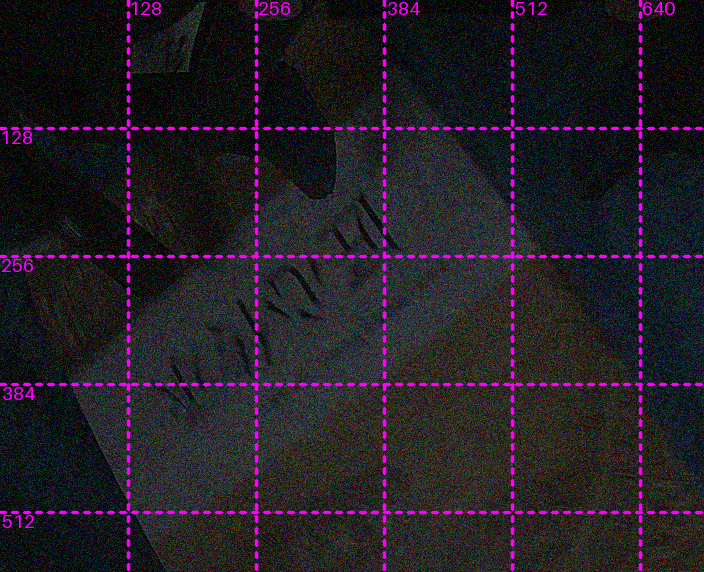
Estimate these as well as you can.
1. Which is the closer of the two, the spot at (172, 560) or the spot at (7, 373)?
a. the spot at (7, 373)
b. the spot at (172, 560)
b
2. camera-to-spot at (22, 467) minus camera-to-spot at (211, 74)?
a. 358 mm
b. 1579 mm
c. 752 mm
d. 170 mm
d
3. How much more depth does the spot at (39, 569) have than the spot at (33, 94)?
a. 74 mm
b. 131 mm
b
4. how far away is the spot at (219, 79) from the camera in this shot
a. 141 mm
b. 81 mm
b
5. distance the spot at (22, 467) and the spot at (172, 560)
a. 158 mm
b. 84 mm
b
